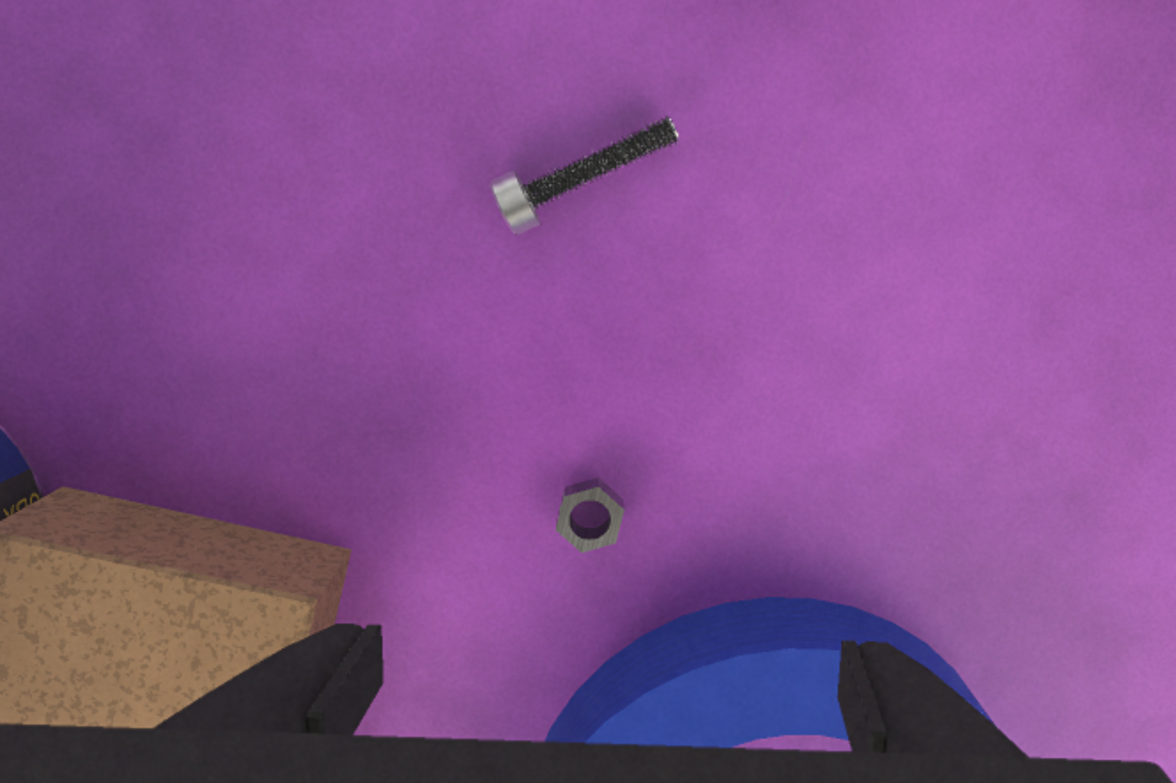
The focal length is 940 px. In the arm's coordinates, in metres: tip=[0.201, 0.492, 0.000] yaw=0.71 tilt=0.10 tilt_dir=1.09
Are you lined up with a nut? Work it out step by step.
Nut: pixel (597, 534)
Going straight down, the gripper lands at: (609, 549)
Gap right in the image ≈ -0.002 m
Gap up in the image ≈ 0.005 m
Image right, in the arm's axes = (cos(yaw), sin(yaw)) = (cos(0.71), sin(0.71)) = (0.758, 0.652)
Image up, in the arm's axes = (-sin(yaw), cos(yaw)) = (-0.652, 0.758)
Move = gap right × image right + gap up × image up = -0.002 × (0.758, 0.652) + 0.005 × (-0.652, 0.758) = (-0.005, 0.002) m
Goal = tip + move = (0.201, 0.492) + (-0.005, 0.002) = (0.196, 0.494) m
Length of the move = √((-0.005)² + 0.002²) = 0.005 m
Lined up (within 0.02 m)? 0.005 < 0.02, so yes
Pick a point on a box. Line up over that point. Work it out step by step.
Box: pixel (131, 610)
Going straight down, the gripper lands at: (609, 549)
Gap right in the image ≈ -0.086 m
Gap up in the image ≈ -0.002 m
Image right, in the arm's axes = (cos(yaw), sin(yaw)) = (cos(0.71), sin(0.71)) = (0.758, 0.652)
Image up, in the arm's axes = (-sin(yaw), cos(yaw)) = (-0.652, 0.758)
Move = gap right × image right + gap up × image up = -0.086 × (0.758, 0.652) + (-0.002) × (-0.652, 0.758) = (-0.064, -0.058) m
Goal = tip + move = (0.201, 0.492) + (-0.064, -0.058) = (0.137, 0.434) m
Length of the move = √((-0.064)² + (-0.058)²) = 0.086 m
Already lined up (within 0.02 m)? 0.086 ≥ 0.02, so no
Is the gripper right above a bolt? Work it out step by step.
Bolt: pixel (574, 174)
Going straight down, the gripper lands at: (609, 549)
Gap right in the image ≈ -0.008 m
Gap up in the image ≈ 0.080 m
Image right, in the arm's axes = (cos(yaw), sin(yaw)) = (cos(0.71), sin(0.71)) = (0.758, 0.652)
Image up, in the arm's axes = (-sin(yaw), cos(yaw)) = (-0.652, 0.758)
Move = gap right × image right + gap up × image up = -0.008 × (0.758, 0.652) + 0.080 × (-0.652, 0.758) = (-0.058, 0.055) m
Goal = tip + move = (0.201, 0.492) + (-0.058, 0.055) = (0.143, 0.547) m
Length of the move = √((-0.058)² + 0.055²) = 0.080 m
Lined up (within 0.02 m)? 0.080 ≥ 0.02, so no
